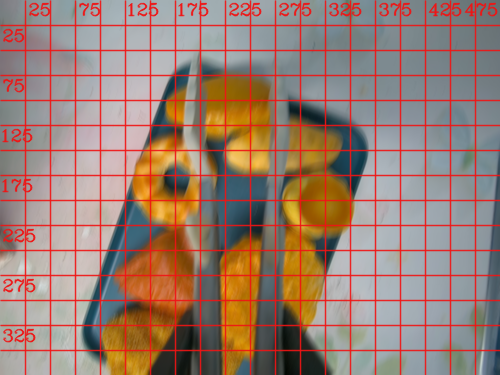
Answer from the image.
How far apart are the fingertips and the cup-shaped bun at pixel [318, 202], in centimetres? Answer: 16
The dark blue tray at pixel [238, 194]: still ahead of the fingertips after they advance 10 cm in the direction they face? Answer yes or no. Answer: Yes.
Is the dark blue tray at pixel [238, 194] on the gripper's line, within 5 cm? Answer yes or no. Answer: Yes.
